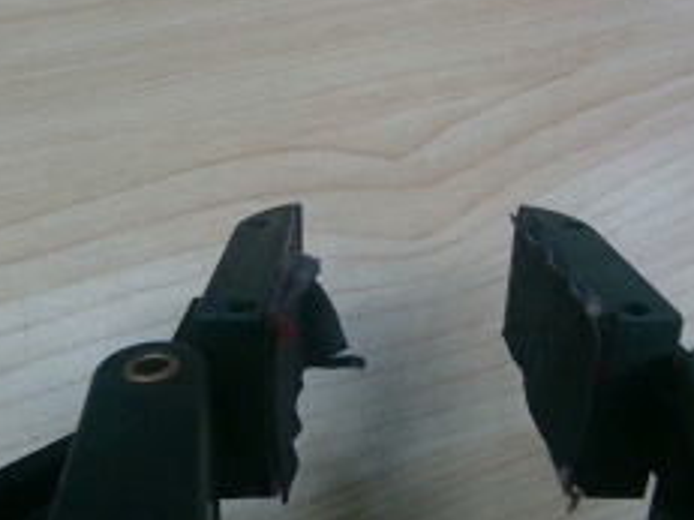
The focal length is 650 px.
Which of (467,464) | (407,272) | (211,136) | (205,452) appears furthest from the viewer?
(211,136)

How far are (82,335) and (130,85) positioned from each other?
77mm

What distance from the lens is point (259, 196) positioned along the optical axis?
0.527 ft

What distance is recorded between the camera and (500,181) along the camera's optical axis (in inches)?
6.34

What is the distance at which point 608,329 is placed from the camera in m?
0.073

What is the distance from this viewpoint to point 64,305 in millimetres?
146

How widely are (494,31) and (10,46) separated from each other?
0.145 meters

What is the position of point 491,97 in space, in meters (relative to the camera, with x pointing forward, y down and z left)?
(0.176, -0.044, -0.039)

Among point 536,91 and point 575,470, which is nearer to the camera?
point 575,470

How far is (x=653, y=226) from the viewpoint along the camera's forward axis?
15.3 cm

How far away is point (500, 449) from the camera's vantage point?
12.7 cm

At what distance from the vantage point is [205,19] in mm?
196

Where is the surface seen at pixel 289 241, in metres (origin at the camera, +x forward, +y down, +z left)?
(0.096, -0.003, 0.008)

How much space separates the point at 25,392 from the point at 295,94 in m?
0.100

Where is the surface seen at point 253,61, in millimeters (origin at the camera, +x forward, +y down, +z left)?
(186, -57, 27)

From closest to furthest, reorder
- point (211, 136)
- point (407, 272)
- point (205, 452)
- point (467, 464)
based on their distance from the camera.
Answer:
point (205, 452), point (467, 464), point (407, 272), point (211, 136)

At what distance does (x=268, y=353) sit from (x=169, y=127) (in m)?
0.114

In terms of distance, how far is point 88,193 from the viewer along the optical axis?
6.39 inches

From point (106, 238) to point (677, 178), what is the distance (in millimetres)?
141

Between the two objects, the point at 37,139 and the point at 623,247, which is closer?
the point at 623,247

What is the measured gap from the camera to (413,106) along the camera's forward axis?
0.575 feet

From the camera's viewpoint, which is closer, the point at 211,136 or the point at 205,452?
the point at 205,452

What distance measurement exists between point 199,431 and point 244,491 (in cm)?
2.1
